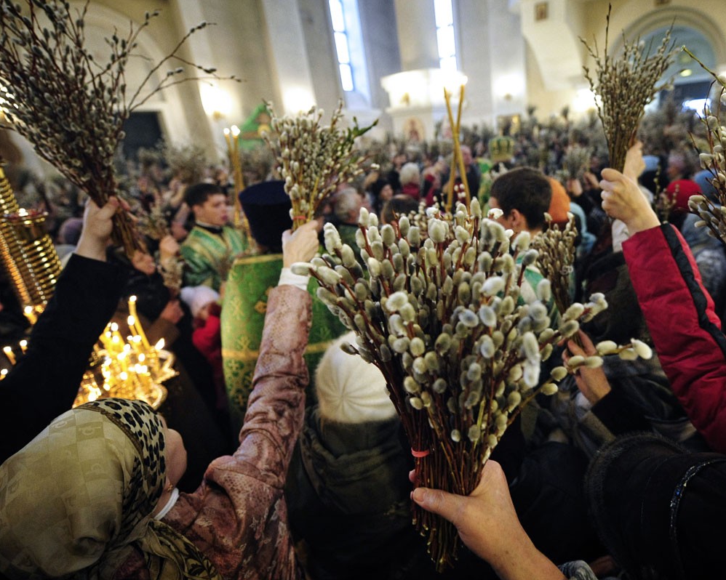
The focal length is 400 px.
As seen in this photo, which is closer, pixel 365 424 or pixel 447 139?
pixel 365 424

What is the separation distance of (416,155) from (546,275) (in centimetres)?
751

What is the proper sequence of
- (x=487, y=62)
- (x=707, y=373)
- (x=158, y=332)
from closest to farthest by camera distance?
(x=707, y=373) → (x=158, y=332) → (x=487, y=62)

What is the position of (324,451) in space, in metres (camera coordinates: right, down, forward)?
(-0.12, 0.53, 1.32)

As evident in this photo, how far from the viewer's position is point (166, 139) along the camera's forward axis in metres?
10.9

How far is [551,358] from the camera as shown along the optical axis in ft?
5.52

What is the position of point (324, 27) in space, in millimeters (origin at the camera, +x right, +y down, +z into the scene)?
(-1047, -7219, 11101)

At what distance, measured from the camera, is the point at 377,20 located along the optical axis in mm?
12632

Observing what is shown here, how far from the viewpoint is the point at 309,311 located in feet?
4.43

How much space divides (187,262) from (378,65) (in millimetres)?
13364

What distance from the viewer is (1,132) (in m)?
8.14

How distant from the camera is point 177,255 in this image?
3203 mm

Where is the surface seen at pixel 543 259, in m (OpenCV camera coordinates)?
(0.60, -0.10, 1.35)

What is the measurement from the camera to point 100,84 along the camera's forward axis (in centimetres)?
136

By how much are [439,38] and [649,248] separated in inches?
473

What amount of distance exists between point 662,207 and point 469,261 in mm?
2493

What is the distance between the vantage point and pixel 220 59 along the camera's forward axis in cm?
934

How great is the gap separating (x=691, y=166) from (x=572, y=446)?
363cm

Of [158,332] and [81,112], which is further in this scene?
[158,332]

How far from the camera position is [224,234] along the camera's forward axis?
3.29 meters

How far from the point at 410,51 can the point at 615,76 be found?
35.5ft

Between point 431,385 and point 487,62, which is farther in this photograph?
point 487,62

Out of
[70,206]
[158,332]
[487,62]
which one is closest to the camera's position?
[158,332]
